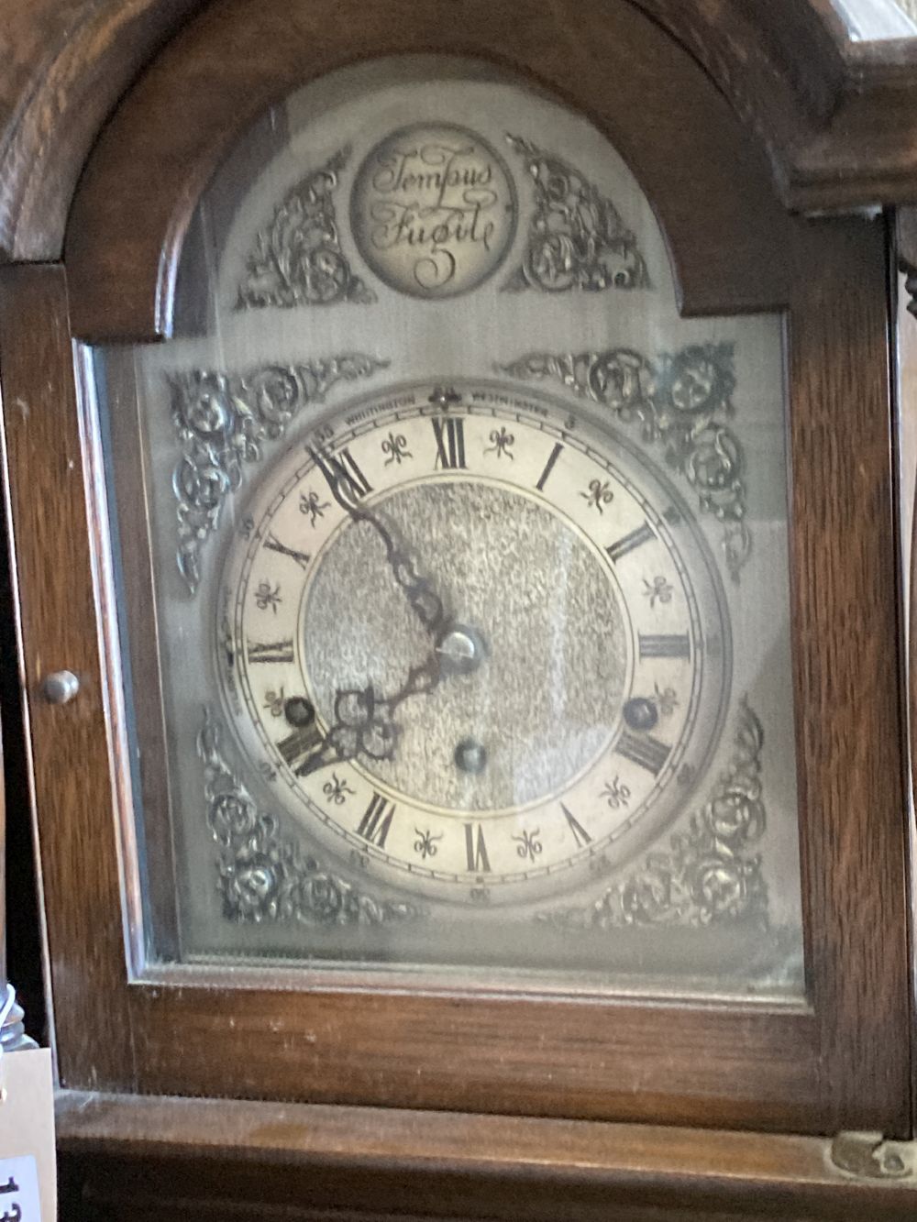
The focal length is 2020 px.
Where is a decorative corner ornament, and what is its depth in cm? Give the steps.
Position in the image: (668, 417)
Edge pixels: (528, 353), (751, 539)
Size in the image = √((751 − 528)² + (539 − 353)²) = 290 px
Physical size ≈ 8.3 cm
Distance from the camera = focal length × physical size / size in the image = 2020 × 8.3 / 290 = 57.8 cm
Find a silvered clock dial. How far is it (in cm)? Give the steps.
Position in the image: (457, 562)
Edge pixels: (383, 63), (523, 973)
Size in the image = √((523 − 383)² + (973 − 63)²) = 921 px
Physical size ≈ 27.2 cm
Distance from the camera = focal length × physical size / size in the image = 2020 × 27.2 / 921 = 59.7 cm
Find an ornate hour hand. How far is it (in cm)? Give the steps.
Position in the image: (376, 710)
Edge pixels: (288, 762), (480, 642)
Size in the image = √((480 − 288)² + (762 − 642)²) = 226 px
Physical size ≈ 6.9 cm
Distance from the camera = focal length × physical size / size in the image = 2020 × 6.9 / 226 = 61.7 cm
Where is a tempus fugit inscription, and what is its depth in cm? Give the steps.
Position in the image: (433, 210)
Edge pixels: (433, 124), (433, 297)
Size in the image = 297 − 124 = 173 px
Physical size ≈ 5.0 cm
Distance from the camera = focal length × physical size / size in the image = 2020 × 5.0 / 173 = 58.4 cm
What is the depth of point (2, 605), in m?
0.62
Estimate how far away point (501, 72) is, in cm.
57.1
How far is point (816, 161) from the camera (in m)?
0.52
